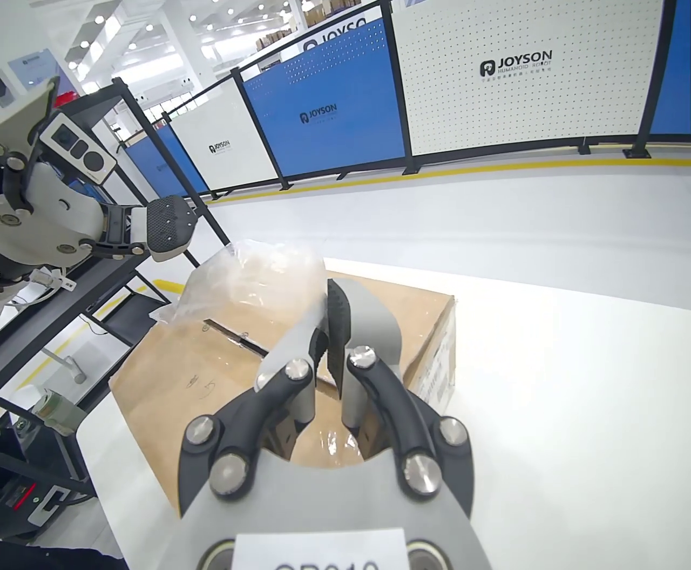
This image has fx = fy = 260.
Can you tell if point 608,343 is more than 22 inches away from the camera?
No
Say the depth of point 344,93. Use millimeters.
2090 millimeters
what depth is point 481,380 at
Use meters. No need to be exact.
0.31 meters
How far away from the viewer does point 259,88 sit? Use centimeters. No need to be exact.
235 centimeters
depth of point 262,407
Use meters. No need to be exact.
0.07 meters
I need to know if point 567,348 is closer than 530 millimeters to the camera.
Yes
